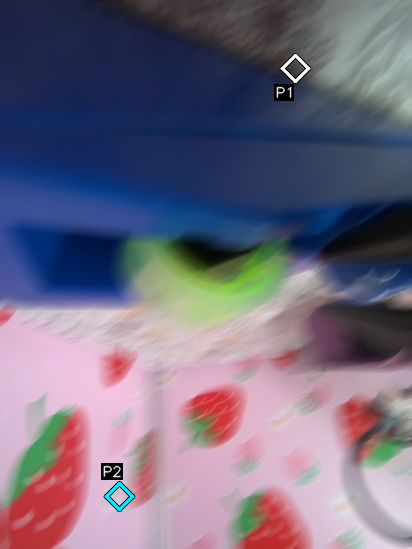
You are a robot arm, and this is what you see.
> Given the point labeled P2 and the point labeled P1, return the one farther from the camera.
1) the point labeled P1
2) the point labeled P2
2) the point labeled P2
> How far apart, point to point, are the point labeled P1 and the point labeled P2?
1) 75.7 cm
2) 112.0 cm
1) 75.7 cm
